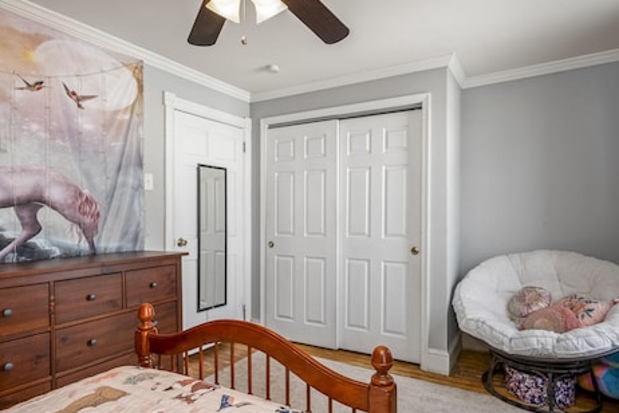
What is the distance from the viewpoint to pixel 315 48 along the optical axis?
9.35 ft

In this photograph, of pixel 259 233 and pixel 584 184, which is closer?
pixel 584 184

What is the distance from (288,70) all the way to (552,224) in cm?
257

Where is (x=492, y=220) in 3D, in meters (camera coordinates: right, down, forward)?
(1.64, 0.13, 3.41)

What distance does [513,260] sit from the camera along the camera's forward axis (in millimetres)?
3111

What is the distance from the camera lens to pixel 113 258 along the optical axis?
7.50 feet

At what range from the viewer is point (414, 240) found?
3142mm

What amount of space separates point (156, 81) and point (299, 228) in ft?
5.71

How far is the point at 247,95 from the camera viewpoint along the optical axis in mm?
3885

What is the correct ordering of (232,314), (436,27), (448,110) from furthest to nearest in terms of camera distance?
1. (232,314)
2. (448,110)
3. (436,27)

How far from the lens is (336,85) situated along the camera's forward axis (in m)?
3.49

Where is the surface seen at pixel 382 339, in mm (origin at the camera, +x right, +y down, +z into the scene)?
(636, 1163, 3262)

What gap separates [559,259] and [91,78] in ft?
12.0

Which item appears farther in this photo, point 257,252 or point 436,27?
point 257,252

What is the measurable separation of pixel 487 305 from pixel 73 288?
2708mm

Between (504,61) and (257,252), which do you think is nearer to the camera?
(504,61)

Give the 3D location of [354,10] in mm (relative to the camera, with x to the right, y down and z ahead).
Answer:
(267, -1158, 2315)

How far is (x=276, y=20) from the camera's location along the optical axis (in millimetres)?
2447

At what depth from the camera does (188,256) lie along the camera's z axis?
318 cm

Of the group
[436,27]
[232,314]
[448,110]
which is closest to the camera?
[436,27]

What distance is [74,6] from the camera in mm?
2296

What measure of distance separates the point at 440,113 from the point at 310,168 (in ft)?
4.07

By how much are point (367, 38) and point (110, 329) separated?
2442 millimetres
